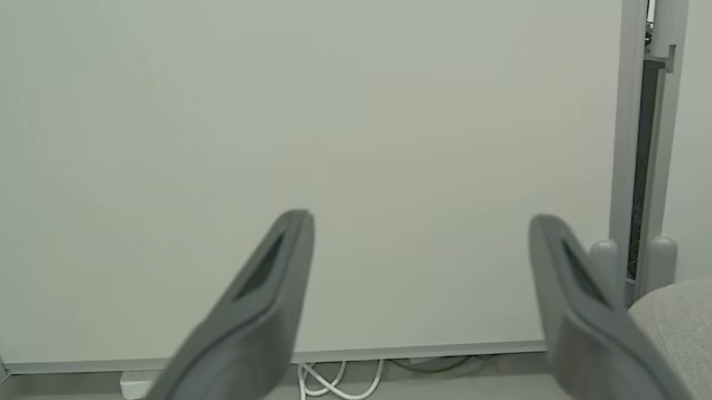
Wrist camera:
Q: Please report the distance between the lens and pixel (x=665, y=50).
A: about 62.4 cm
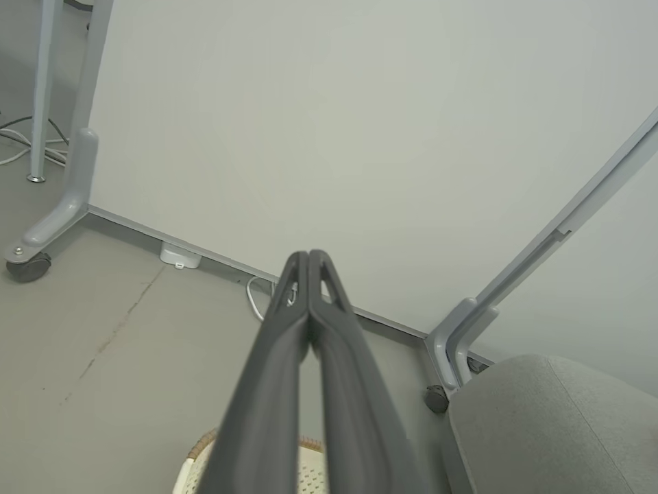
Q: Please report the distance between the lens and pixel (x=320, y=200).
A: about 71.9 cm
